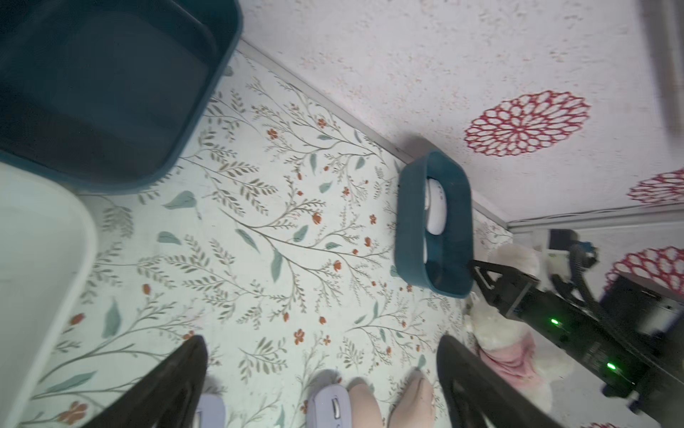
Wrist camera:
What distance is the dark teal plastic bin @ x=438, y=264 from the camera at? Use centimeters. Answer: Approx. 48.9cm
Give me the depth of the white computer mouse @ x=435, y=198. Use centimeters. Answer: Approx. 47.5cm
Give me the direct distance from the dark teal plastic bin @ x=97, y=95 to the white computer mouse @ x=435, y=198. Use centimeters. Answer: Approx. 50.9cm
